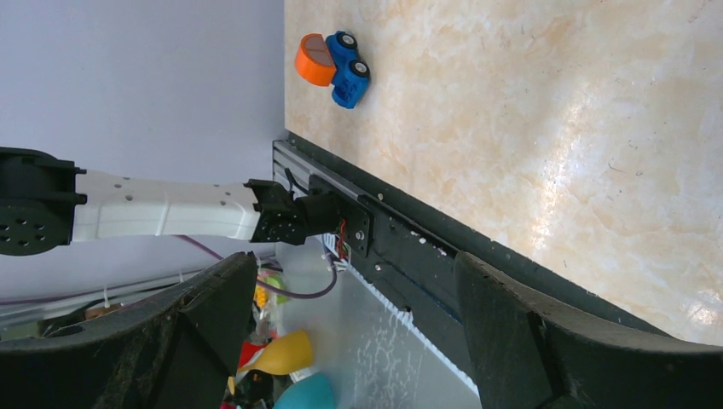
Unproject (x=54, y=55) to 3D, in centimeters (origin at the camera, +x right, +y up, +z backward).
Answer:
(-48.1, 23.7, -57.1)

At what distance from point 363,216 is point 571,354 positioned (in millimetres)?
449

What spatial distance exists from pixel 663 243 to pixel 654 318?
2.03 inches

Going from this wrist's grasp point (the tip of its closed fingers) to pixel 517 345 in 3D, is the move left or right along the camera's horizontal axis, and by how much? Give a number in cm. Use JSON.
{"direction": "right", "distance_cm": 4.2}

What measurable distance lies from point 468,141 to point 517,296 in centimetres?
27.8

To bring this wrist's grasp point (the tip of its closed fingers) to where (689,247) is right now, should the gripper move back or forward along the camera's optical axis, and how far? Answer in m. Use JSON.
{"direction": "forward", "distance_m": 0.069}

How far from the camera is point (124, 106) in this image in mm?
643

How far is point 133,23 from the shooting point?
1.995 ft

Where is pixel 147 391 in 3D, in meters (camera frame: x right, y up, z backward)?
(-0.043, -0.037, -0.073)

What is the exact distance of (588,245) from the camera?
26.8 cm

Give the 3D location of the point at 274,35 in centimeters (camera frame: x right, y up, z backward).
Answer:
(-17.4, 34.2, -73.0)

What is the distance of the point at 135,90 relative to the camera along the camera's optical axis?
643 millimetres

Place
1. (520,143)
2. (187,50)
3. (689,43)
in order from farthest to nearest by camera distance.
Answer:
(187,50), (520,143), (689,43)

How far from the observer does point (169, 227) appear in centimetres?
41.3

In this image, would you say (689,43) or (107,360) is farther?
(689,43)

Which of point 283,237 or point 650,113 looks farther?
point 283,237

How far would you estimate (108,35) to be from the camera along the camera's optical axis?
1.956 ft

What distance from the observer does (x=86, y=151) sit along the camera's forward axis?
0.636 meters

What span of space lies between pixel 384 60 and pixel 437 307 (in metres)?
0.296

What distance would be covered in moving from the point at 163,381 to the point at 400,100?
15.54 inches

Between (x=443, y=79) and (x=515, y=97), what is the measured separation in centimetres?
8.7

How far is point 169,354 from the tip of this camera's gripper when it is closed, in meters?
0.079

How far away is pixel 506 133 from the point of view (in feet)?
1.032

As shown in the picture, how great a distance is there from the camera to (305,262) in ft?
2.451

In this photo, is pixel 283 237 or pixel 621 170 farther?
pixel 283 237

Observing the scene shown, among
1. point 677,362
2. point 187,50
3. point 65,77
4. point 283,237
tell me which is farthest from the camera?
point 187,50

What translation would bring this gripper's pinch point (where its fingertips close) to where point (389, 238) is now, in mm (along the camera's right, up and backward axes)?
(40, -20, -335)
